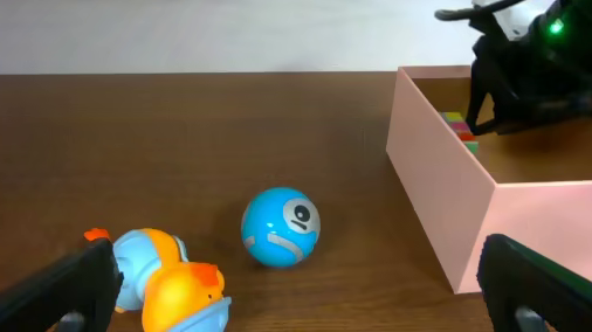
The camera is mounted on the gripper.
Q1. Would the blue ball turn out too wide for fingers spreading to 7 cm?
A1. No.

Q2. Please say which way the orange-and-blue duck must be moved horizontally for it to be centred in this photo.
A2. Right.

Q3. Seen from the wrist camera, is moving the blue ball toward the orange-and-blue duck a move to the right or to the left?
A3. Left.

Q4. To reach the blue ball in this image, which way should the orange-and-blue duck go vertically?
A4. Up.

